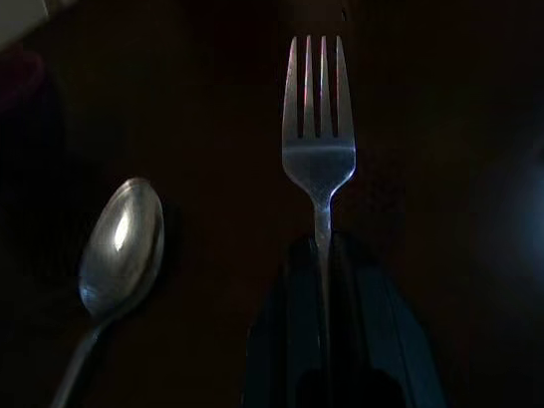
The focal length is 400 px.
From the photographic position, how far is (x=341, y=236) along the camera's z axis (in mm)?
100

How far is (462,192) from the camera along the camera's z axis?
19.0 centimetres

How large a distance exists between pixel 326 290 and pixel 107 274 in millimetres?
118

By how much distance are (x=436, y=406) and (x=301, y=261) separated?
1.50 inches

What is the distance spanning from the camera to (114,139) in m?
0.29

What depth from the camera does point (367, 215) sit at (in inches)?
7.53

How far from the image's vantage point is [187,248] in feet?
0.64

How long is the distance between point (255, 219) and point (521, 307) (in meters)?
0.12

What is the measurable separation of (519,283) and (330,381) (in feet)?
0.38

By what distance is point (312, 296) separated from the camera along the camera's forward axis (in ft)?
0.26

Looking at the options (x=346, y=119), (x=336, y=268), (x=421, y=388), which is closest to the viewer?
(x=421, y=388)

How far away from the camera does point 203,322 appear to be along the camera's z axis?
164 millimetres

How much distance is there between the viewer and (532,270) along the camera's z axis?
0.15 meters

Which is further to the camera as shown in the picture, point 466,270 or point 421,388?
point 466,270

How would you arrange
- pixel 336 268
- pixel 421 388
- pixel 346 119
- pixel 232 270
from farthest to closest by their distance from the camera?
pixel 232 270 → pixel 346 119 → pixel 336 268 → pixel 421 388

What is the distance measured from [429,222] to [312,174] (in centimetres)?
8.9

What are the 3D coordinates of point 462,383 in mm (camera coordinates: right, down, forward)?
(62, 58, 131)

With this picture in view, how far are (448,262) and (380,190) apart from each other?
0.05 meters

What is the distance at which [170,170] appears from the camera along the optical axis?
0.25 m

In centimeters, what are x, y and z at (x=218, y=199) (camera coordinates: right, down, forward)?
(-2.9, -0.3, 21.8)

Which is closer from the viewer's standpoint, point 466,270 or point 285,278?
point 285,278

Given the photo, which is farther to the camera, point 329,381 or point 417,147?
point 417,147

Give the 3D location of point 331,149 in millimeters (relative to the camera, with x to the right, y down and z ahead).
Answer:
(18, -17, 120)
